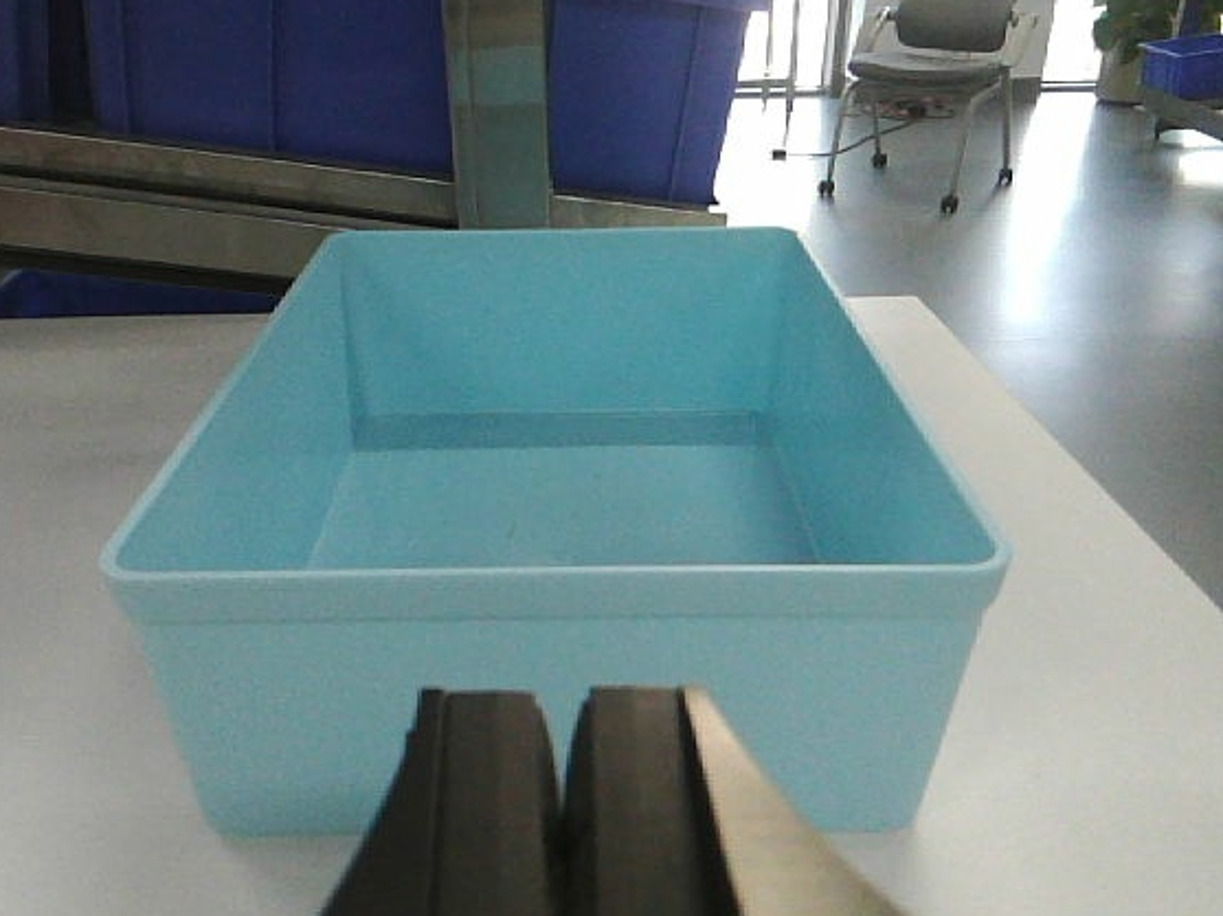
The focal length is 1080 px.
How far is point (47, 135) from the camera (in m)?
0.740
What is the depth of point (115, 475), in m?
0.548
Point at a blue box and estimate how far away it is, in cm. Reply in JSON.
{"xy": [481, 468], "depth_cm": 54.7}
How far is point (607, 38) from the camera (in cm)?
75.9
